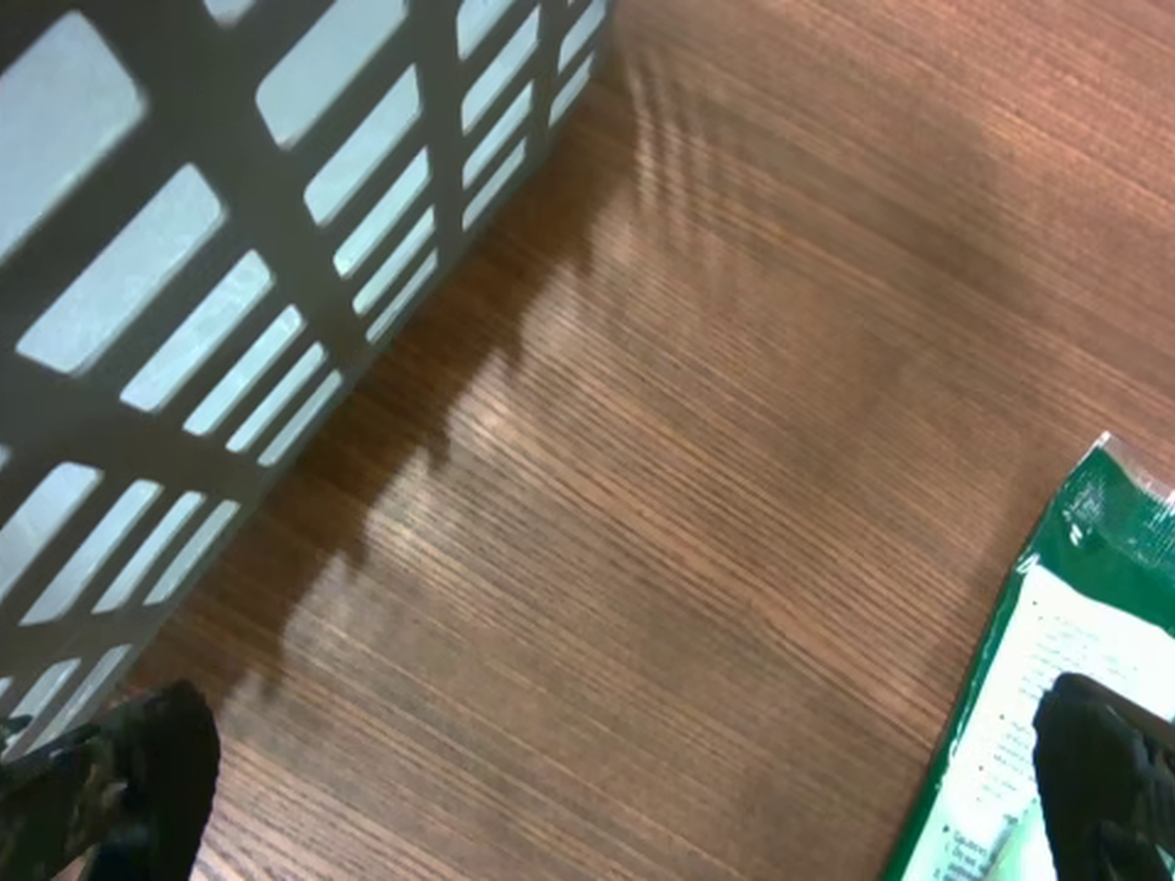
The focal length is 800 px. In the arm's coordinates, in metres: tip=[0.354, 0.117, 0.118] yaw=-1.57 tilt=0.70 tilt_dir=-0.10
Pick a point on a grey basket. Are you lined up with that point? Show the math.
Grey basket: pixel (216, 223)
Going straight down, the gripper lands at: (590, 676)
Gap right in the picture ~ -0.054 m
Gap up in the picture ~ 0.060 m
Picture right, in the arm's axes = (cos(yaw), sin(yaw)) = (cos(-1.57), sin(-1.57)) = (0.001, -1.000)
Picture up, in the arm's axes = (-sin(yaw), cos(yaw)) = (1.000, 0.001)
Move = gap right * picture right + gap up * picture up = -0.054 * (0.001, -1.000) + 0.060 * (1.000, 0.001) = (0.060, 0.054) m
Goal = tip + move = (0.354, 0.117) + (0.060, 0.054) = (0.414, 0.171) m
Distance to move = sqrt(0.060**2 + 0.054**2) = 0.081 m
Lined up (within 0.02 m)? 0.081 >= 0.02, so no
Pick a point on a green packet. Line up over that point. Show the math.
Green packet: pixel (1168, 639)
Going straight down, the gripper lands at: (590, 676)
Gap right in the picture ~ 0.165 m
Gap up in the picture ~ 0.011 m
Picture right, in the arm's axes = (cos(yaw), sin(yaw)) = (cos(-1.57), sin(-1.57)) = (0.001, -1.000)
Picture up, in the arm's axes = (-sin(yaw), cos(yaw)) = (1.000, 0.001)
Move = gap right * picture right + gap up * picture up = 0.165 * (0.001, -1.000) + 0.011 * (1.000, 0.001) = (0.011, -0.165) m
Goal = tip + move = (0.354, 0.117) + (0.011, -0.165) = (0.365, -0.048) m
Distance to move = sqrt(0.011**2 + (-0.165)**2) = 0.165 m
Lined up to begin with (within 0.02 m)? 0.165 >= 0.02, so no
